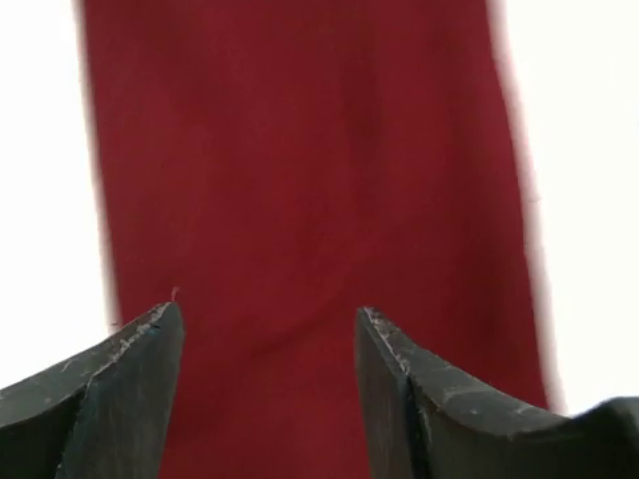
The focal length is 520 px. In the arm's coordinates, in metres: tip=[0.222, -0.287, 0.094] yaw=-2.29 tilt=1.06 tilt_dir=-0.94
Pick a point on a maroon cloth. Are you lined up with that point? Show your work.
Maroon cloth: at (308, 151)
Spot straight below the gripper: (203, 320)
Error right in the picture ≈ 0.045 m
Error up in the picture ≈ 0.079 m
Picture right, in the arm's axes = (cos(yaw), sin(yaw)) = (cos(-2.29), sin(-2.29)) = (-0.659, -0.752)
Picture up, in the arm's axes = (-sin(yaw), cos(yaw)) = (0.752, -0.659)
Move = error right * picture right + error up * picture up = 0.045 * (-0.659, -0.752) + 0.079 * (0.752, -0.659) = (0.030, -0.086) m
Goal = tip + move = (0.222, -0.287) + (0.030, -0.086) = (0.252, -0.373) m
Distance to move = sqrt(0.030^2 + (-0.086)^2) = 0.091 m
Lined up (within 0.02 m)? 0.091 >= 0.02, so no
